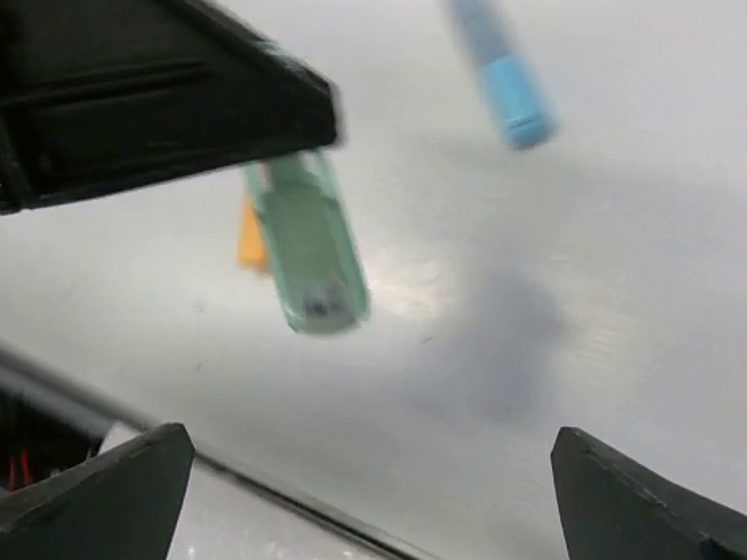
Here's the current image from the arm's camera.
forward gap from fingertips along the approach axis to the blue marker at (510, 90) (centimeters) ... 24
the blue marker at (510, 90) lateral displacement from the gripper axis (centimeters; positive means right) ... 7
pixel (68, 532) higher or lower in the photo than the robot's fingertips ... lower
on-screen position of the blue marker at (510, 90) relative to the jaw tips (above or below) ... above
